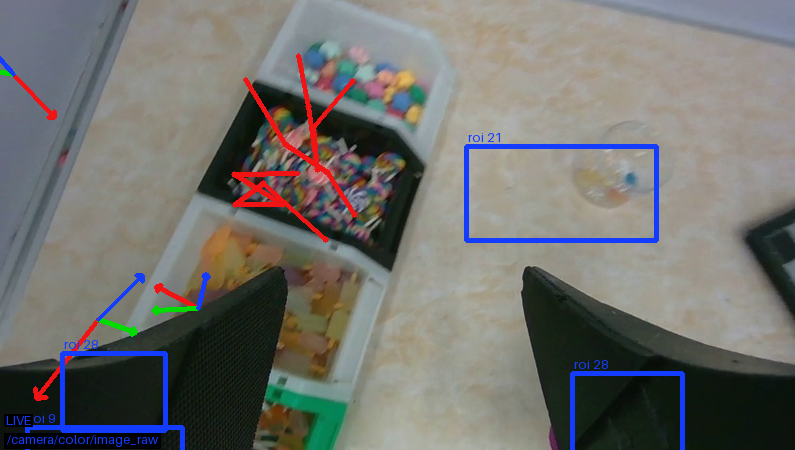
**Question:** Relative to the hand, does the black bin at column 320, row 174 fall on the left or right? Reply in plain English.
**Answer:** Looks like left.

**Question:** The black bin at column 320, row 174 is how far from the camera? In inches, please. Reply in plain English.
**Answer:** Estimated at 15.5 inches.

